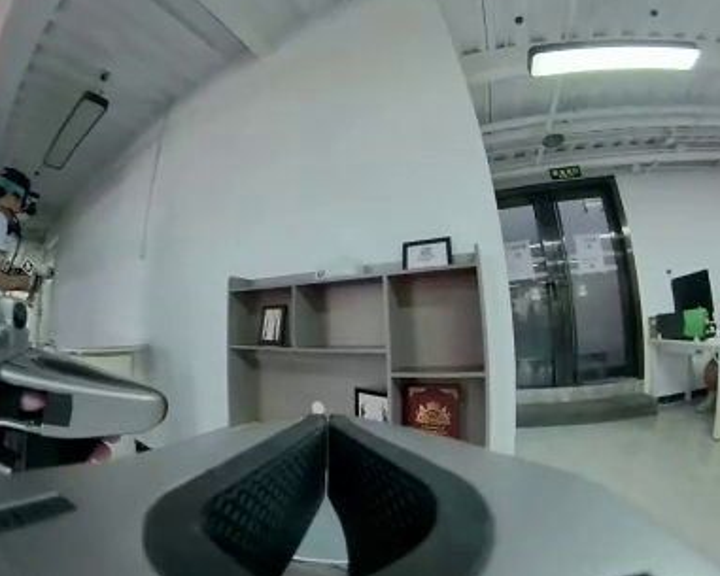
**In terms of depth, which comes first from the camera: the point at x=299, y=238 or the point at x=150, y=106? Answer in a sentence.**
Of the point at x=299, y=238 and the point at x=150, y=106, the one in front from the camera's view is the point at x=299, y=238.

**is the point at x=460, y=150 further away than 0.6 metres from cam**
yes

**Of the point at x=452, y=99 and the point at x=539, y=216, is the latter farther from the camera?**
yes

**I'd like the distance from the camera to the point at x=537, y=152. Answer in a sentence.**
The point at x=537, y=152 is at a depth of 2.64 metres.

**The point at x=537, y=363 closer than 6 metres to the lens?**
yes

